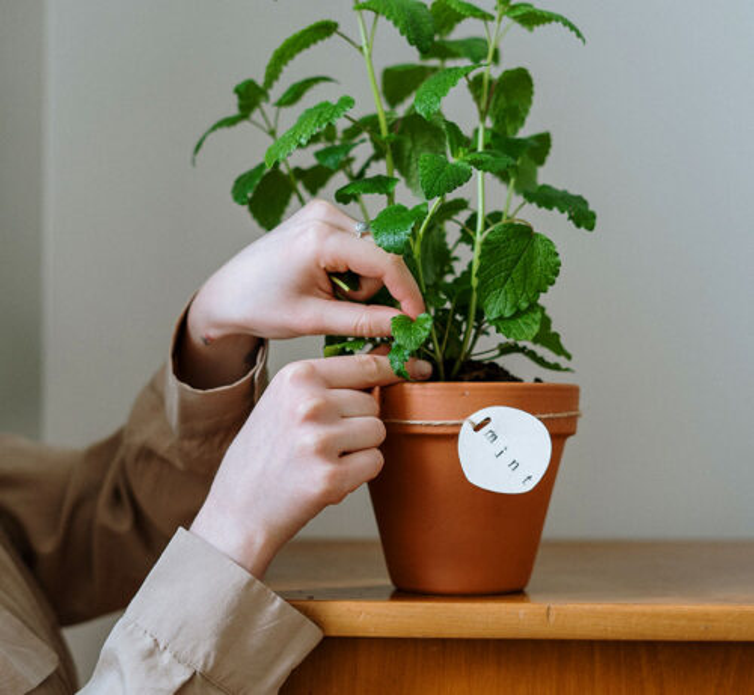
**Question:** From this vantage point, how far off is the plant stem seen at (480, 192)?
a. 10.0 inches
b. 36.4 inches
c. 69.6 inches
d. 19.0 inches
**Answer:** b.

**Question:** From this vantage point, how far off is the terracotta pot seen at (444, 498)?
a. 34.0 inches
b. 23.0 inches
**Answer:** a.

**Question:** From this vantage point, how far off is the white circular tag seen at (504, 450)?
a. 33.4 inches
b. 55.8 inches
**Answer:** a.

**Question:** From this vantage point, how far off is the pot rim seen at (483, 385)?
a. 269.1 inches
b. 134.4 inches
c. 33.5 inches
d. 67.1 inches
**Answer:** c.

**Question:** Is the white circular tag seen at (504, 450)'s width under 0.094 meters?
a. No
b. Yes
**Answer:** b.

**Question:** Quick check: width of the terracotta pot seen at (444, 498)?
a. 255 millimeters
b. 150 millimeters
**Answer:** b.

